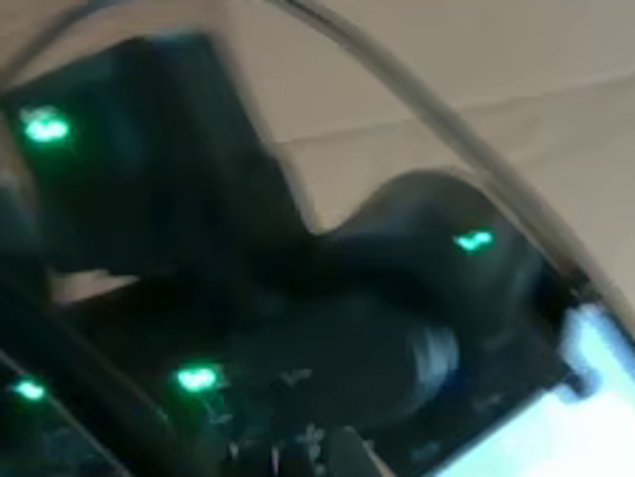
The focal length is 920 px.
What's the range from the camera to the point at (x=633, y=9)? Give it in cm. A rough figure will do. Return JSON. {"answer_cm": 77}
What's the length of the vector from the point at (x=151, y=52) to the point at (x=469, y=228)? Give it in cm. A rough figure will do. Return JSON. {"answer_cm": 10}
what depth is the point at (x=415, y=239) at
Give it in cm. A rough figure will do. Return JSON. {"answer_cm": 23}
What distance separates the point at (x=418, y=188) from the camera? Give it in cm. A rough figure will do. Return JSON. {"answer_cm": 26}
